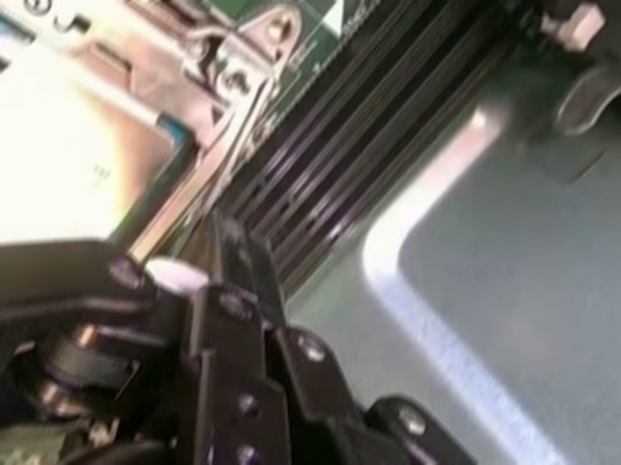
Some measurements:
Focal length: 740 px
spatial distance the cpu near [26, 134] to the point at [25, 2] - 23 mm
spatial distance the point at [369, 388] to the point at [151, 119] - 87 mm
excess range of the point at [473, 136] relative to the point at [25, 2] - 81 mm
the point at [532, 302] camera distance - 172 mm
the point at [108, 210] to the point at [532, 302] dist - 96 mm
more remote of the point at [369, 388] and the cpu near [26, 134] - the point at [369, 388]
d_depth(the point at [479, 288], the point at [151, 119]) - 43 mm
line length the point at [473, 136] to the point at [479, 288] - 40 mm
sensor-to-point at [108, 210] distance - 144 mm
